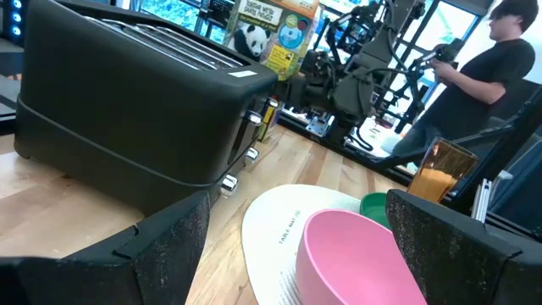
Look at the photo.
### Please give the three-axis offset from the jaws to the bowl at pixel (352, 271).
Right 8.2 cm; down 18.2 cm; forward 15.8 cm

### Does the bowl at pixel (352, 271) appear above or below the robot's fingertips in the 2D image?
Below

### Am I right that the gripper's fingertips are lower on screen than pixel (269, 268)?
No

